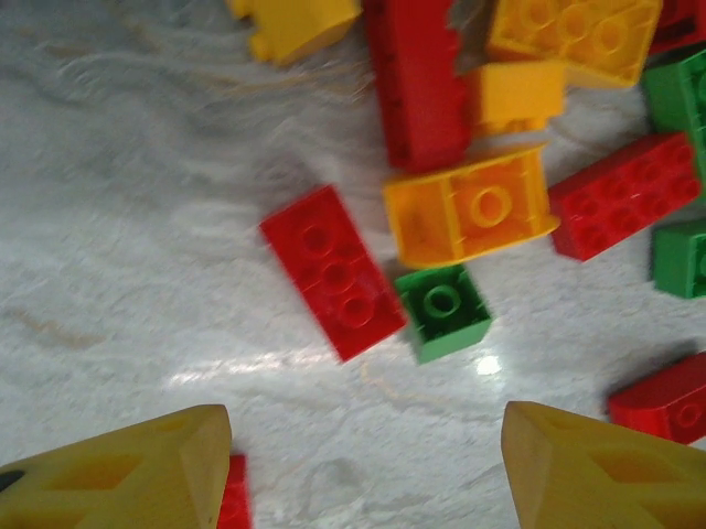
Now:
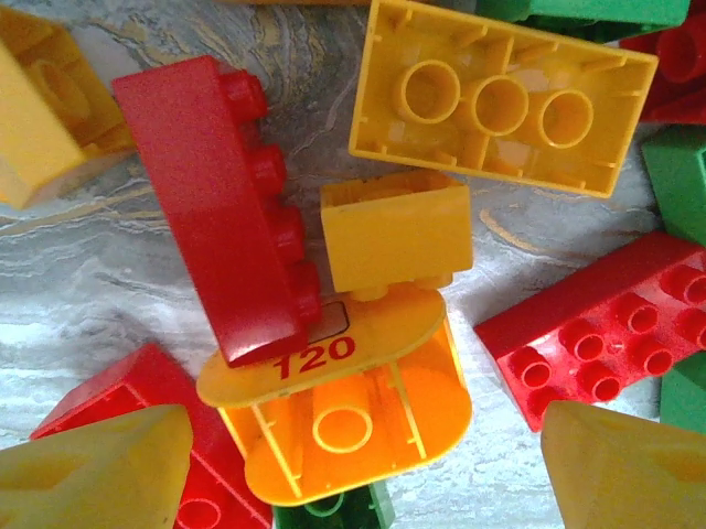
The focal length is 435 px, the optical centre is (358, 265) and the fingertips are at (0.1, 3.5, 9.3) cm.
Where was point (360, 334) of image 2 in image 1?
[497, 148]
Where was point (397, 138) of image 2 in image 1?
[518, 36]
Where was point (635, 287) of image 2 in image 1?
[644, 155]
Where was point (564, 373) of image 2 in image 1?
[602, 214]
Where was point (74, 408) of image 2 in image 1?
[279, 213]
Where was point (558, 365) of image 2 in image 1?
[599, 208]
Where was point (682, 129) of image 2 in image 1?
[668, 57]
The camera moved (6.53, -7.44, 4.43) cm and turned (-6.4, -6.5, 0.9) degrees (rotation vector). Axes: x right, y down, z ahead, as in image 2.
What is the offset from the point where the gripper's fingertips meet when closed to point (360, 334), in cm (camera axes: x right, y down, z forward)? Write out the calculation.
Same point in image 1: (497, 148)
Lens distortion: small
Corrected for the turn = (497, 148) rotated by (6.4, 6.5, -0.9) degrees = (558, 84)
Parallax in y = 84 − 334 = -250 px
Pixels from centre = 84 − 265 = -181 px
Depth = (focal length × move down − pixels from centre × move ahead) / parallax = (435 × (-7.44) − (-181) × 4.43) / (-250) = (-3236.4 − (-801.83)) / (-250) = -2434.57 / (-250) = 9.7 cm
Right of the camera = (x − centre x) × depth / focal length = (360 − 358) × 9.7 / 435 = 0.0 cm
Down from the camera = (y − centre y) × depth / focal length = (334 − 265) × 9.7 / 435 = 1.5 cm
Offset = (right, down, depth) − fingertips = (0.0, 1.5, 9.7) − (0.1, 3.5, 9.3) = (-0.1, -2.0, 0.4) cm
Would closing now pinch that exact spot? maybe
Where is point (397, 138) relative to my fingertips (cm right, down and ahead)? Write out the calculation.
Same point in image 1: (518, 36)
Lens distortion: small
Corrected for the turn = (518, 36) rotated by (6.4, 6.5, -0.9) degrees = (586, -48)
Parallax in x = 586 − 397 = 189 px
Pixels from centre = 586 − 358 = 228 px
Depth = (focal length × move right − pixels from centre × move ahead) / parallax = (435 × 6.53 − 228 × 4.43) / 189 = (2840.55 − 1010.04) / 189 = 1830.51 / 189 = 9.7 cm
Right of the camera = (x − centre x) × depth / focal length = (397 − 358) × 9.7 / 435 = 0.9 cm
Down from the camera = (y − centre y) × depth / focal length = (138 − 265) × 9.7 / 435 = -2.8 cm
Offset = (right, down, depth) − fingertips = (0.9, -2.8, 9.7) − (0.1, 3.5, 9.3) = (0.8, -6.3, 0.4) cm
Would closing now pinch that exact spot? no
